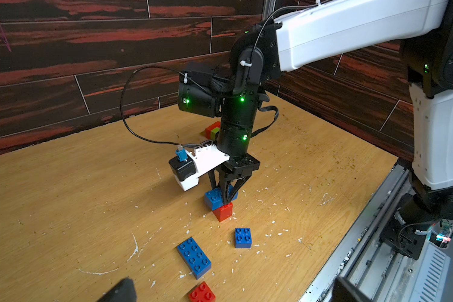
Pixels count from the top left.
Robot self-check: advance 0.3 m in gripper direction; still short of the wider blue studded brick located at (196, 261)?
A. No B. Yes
A
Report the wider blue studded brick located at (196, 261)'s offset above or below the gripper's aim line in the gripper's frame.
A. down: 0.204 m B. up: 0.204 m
A
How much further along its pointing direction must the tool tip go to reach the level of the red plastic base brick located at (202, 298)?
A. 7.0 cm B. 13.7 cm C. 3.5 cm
B
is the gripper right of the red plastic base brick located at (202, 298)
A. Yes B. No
A
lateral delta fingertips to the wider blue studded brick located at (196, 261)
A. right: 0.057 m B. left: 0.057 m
B
